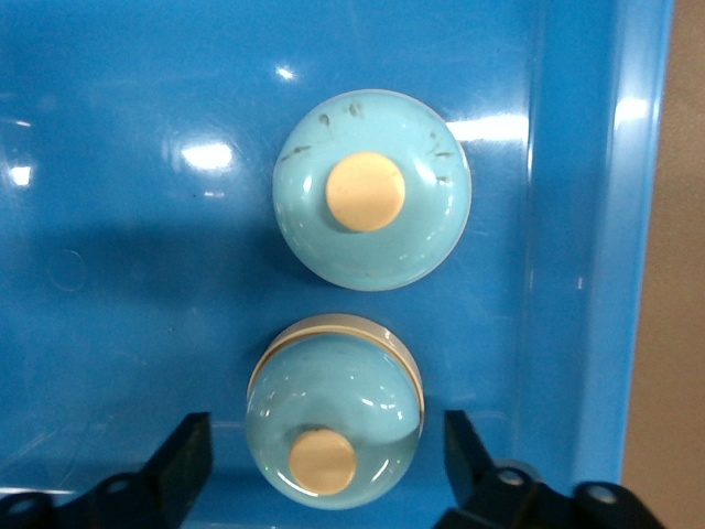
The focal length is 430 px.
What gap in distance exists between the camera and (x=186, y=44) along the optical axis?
0.477ft

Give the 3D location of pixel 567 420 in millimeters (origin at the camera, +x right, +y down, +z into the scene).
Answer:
(67, 48, 133)

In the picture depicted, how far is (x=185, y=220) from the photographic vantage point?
0.512 ft

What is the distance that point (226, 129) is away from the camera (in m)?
0.149

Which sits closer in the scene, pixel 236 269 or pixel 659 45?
pixel 659 45

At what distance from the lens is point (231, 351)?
16.4 cm

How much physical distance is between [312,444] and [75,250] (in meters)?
0.118

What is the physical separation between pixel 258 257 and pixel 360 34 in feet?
0.275

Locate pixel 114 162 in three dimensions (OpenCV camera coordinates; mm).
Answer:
(-88, -38, 154)

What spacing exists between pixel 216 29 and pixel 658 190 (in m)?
0.160

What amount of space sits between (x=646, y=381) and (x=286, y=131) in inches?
6.26

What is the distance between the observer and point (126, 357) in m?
0.168

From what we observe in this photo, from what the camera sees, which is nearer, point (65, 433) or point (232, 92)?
point (232, 92)

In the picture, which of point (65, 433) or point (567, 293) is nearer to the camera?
point (567, 293)

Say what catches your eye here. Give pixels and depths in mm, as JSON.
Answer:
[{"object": "bell", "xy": [336, 423], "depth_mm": 124}]

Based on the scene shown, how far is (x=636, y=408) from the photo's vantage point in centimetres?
15.8

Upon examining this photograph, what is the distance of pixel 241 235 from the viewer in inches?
6.11

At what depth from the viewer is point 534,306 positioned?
146 millimetres
